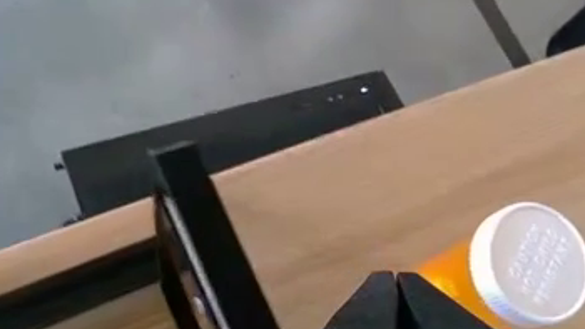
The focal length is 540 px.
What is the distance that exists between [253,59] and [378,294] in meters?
1.271

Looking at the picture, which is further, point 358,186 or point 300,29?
point 300,29

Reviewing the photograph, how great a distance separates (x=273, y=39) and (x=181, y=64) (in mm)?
231

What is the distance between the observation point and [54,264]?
11.07 inches

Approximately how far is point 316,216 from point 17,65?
1230 millimetres

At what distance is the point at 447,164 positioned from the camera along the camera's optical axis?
0.601 ft

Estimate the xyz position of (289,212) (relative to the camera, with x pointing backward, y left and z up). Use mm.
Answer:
(-165, 0, -15)

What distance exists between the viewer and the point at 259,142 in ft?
2.260

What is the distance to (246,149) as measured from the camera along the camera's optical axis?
683mm

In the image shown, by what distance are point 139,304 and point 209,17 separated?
1150 millimetres

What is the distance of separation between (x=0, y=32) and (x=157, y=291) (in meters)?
1.154

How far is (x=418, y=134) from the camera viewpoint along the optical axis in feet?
0.610

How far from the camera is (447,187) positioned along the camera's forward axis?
18.0 cm

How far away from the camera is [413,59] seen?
1.414 metres

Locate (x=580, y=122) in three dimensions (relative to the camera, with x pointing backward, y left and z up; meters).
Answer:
(-0.202, -0.113, 0.017)

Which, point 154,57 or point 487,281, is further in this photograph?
point 154,57

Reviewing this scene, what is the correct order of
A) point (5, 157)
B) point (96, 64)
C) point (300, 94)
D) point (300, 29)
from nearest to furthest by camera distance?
point (300, 94), point (5, 157), point (96, 64), point (300, 29)

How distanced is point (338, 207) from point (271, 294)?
3.4 centimetres

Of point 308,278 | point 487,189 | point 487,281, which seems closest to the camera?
point 487,281

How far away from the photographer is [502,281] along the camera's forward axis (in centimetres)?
10.5

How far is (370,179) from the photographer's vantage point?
0.175m

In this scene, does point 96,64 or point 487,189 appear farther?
point 96,64

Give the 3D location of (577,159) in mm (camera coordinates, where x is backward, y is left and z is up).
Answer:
(-195, -108, 2)
